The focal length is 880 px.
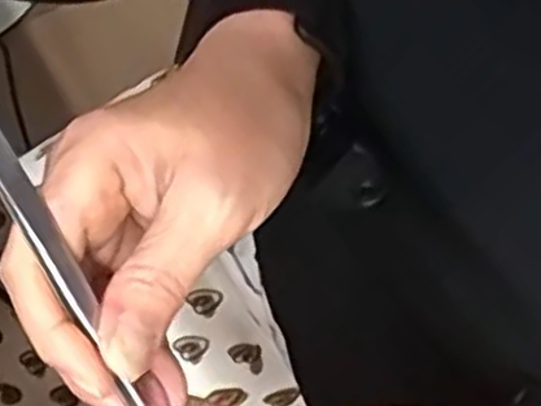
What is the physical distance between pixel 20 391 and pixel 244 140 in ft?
0.935

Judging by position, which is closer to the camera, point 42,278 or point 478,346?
point 42,278

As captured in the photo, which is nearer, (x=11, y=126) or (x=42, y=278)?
(x=42, y=278)

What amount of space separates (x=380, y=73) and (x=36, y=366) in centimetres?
27.2

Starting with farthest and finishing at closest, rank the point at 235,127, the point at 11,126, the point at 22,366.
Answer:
the point at 11,126 > the point at 22,366 > the point at 235,127

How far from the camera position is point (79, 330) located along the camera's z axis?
24.5 cm

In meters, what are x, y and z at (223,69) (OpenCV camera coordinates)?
(-0.015, -0.043, 0.282)

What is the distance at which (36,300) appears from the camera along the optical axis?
24.1 cm

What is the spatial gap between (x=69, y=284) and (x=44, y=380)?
0.248 m

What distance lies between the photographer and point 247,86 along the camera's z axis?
27.8 cm

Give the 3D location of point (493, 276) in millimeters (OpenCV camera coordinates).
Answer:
(79, 26, 324)

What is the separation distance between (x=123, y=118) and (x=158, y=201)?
0.027 metres

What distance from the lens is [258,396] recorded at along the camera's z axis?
0.493 m

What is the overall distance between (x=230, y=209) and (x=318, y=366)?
0.184m

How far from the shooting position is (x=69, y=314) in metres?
0.245

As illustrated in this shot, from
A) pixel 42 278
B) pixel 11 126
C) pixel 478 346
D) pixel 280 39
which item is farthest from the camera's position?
pixel 11 126

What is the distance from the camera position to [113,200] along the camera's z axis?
10.07 inches

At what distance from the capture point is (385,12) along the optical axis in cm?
31.4

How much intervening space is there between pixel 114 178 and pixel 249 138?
0.043 m

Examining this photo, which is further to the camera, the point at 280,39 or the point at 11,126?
the point at 11,126

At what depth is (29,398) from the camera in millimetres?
484

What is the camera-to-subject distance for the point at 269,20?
303mm

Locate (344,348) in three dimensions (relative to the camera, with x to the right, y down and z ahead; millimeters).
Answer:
(32, 65, 401)
